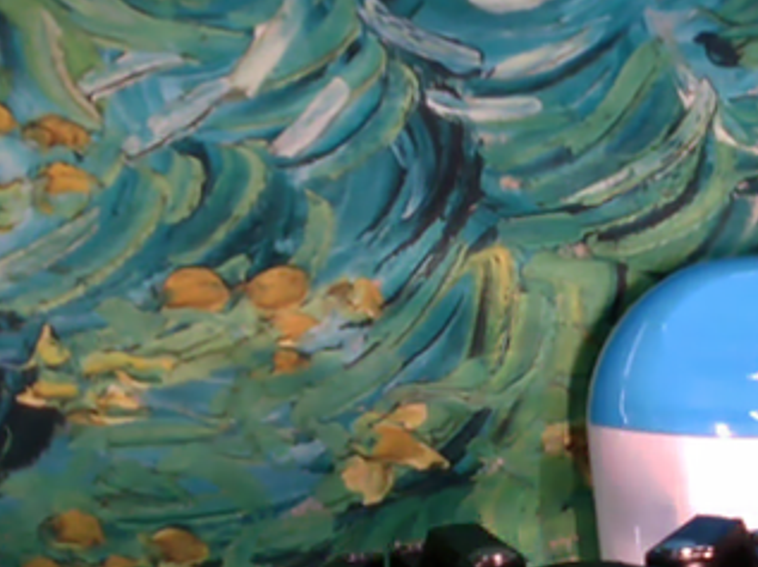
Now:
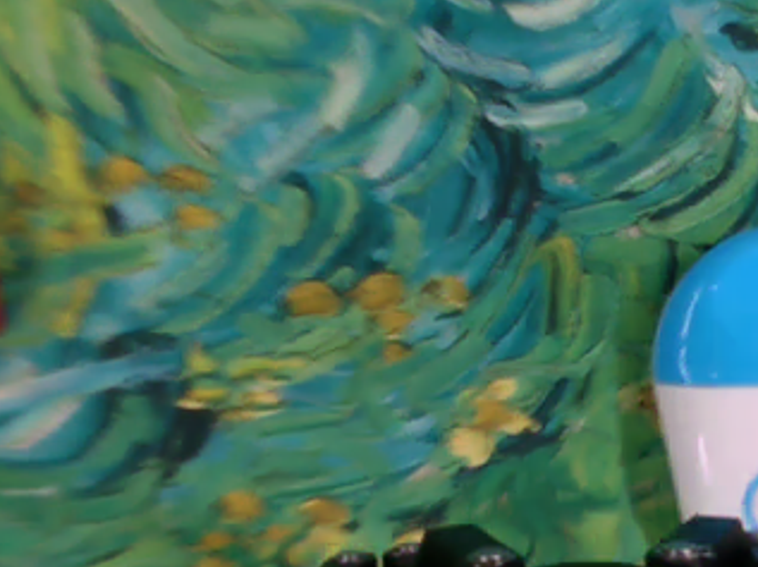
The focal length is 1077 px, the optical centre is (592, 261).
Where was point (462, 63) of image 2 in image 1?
[404, 39]
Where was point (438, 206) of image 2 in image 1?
[359, 197]
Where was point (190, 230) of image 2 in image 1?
[57, 193]
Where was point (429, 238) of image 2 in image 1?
[343, 232]
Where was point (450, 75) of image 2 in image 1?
[389, 50]
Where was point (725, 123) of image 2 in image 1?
[692, 140]
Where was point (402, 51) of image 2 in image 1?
[337, 17]
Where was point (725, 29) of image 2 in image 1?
[701, 39]
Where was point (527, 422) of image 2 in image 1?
[435, 457]
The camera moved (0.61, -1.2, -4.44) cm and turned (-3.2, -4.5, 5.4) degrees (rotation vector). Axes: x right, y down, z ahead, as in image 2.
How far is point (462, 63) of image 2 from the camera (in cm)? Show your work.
Match in image 1: (404, 39)
Lens distortion: small
With the camera's turn undone = (404, 39) rotated by (3.2, 4.5, -5.4) degrees = (465, -7)
Parallax in y = -7 - 63 = -70 px
Pixels from centre = -7 - 261 = -268 px
Depth = (focal length * move down - pixels from centre * move ahead) / parallax = (1077 * (-1.2) - (-268) * (-4.44)) / (-70) = (-1292.4 - 1189.92) / (-70) = -2482.32 / (-70) = 35.5 cm
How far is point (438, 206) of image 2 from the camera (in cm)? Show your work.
Match in image 1: (359, 197)
Lens distortion: small
With the camera's turn undone = (359, 197) rotated by (3.2, 4.5, -5.4) degrees = (438, 156)
Parallax in y = 156 - 206 = -50 px
Pixels from centre = 156 - 261 = -105 px
Depth = (focal length * move down - pixels from centre * move ahead) / parallax = (1077 * (-1.2) - (-105) * (-4.44)) / (-50) = (-1292.4 - 466.2) / (-50) = -1758.6 / (-50) = 35.2 cm
